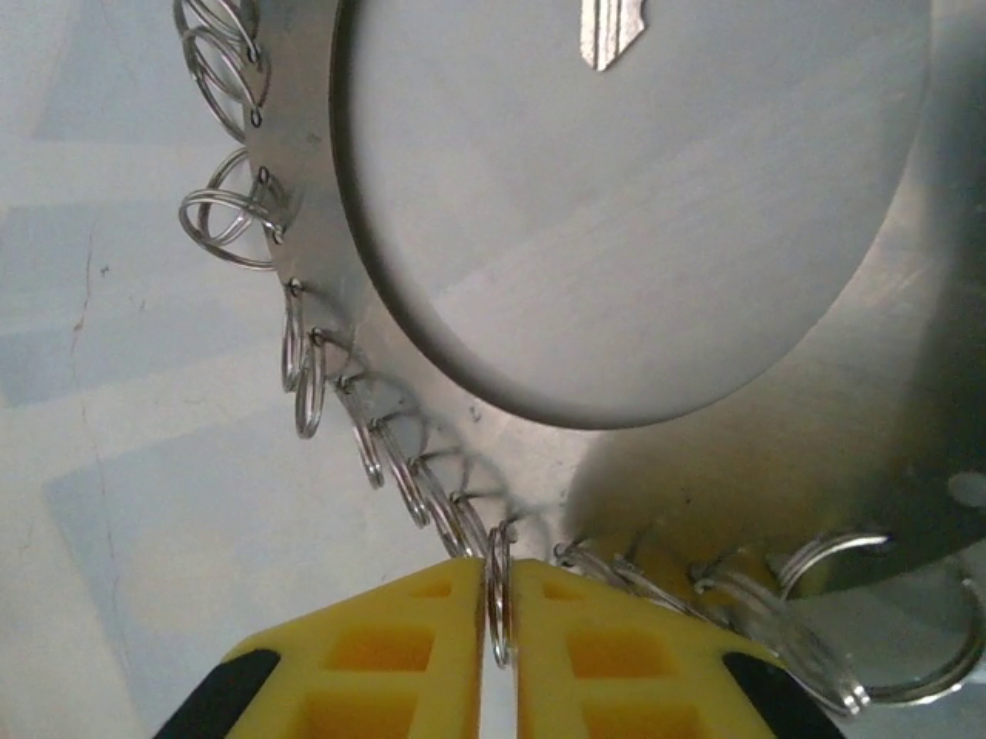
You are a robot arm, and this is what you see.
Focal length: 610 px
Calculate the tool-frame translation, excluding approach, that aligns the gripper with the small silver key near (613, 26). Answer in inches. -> 0.6 inches right; 3.0 inches up
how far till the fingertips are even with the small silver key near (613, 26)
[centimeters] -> 2.4 centimeters
